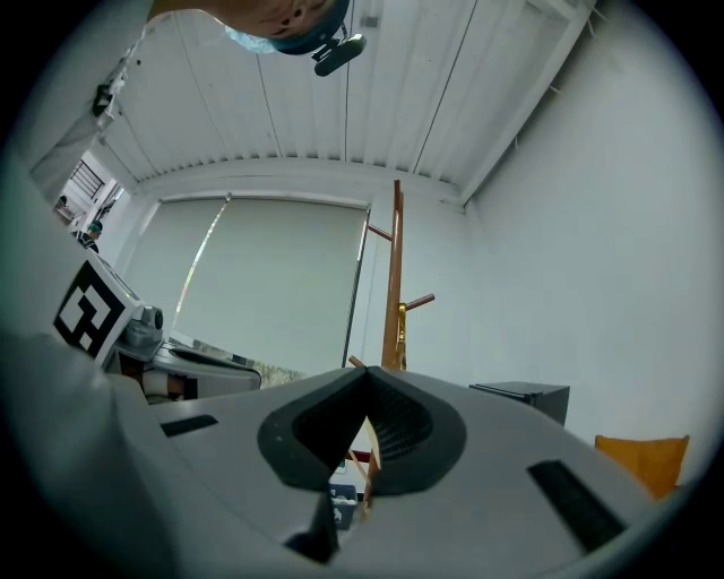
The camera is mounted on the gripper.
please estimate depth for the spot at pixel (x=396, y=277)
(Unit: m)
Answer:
0.43 m
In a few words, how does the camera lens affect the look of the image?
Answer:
Wide fisheye distortion with dark corners
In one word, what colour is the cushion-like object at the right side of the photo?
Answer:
Orange
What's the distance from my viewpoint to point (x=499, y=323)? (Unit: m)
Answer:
1.06 m
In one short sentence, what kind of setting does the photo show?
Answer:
The photo shows an indoor room with white walls and a ribbed white ceiling.
